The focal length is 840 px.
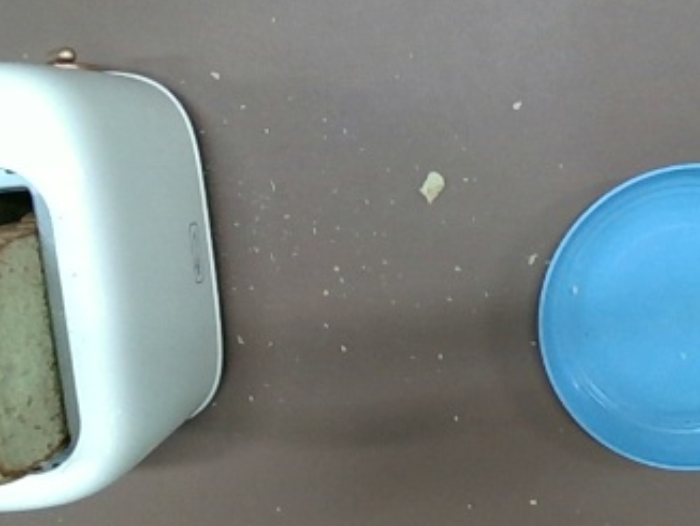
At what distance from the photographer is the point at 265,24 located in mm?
543

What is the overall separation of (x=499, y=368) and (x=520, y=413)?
0.035 m

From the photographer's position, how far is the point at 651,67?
51.0cm

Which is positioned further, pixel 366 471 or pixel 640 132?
pixel 366 471

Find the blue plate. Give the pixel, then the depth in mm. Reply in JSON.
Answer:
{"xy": [696, 316], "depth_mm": 524}

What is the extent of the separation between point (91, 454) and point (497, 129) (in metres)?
0.303

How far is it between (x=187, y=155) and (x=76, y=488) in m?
0.207

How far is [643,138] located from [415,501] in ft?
0.950

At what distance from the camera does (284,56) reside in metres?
0.544

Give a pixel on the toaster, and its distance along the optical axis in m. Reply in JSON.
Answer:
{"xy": [123, 273], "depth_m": 0.432}

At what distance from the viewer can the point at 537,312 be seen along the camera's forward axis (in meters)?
0.545

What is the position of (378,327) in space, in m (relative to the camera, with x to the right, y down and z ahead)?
(0.021, 0.043, 0.562)

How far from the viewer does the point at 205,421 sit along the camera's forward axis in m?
0.591

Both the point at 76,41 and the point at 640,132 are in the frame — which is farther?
the point at 76,41

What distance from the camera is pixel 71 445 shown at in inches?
17.05

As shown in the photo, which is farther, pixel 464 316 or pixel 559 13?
pixel 464 316

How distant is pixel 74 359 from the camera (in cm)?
42.1

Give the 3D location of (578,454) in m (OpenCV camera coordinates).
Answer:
(0.156, 0.130, 0.555)

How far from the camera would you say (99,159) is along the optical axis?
16.61 inches
